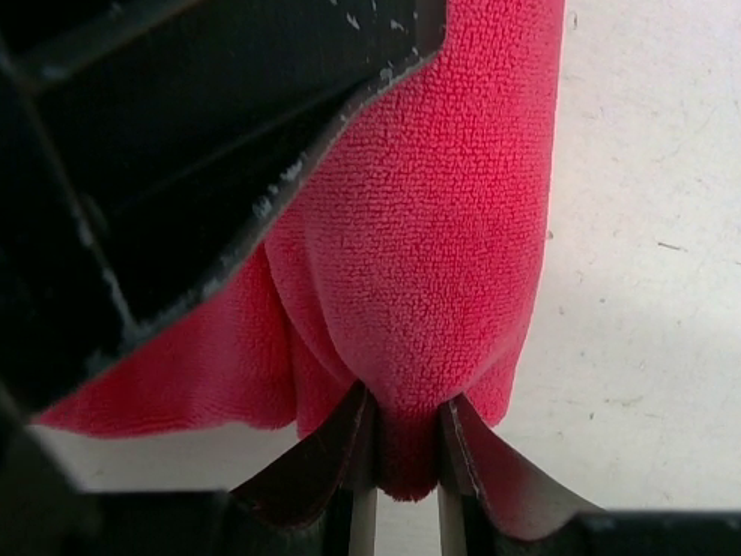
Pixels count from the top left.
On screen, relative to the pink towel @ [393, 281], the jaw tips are lower.
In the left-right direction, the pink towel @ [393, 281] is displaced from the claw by 0.3 cm to the left.
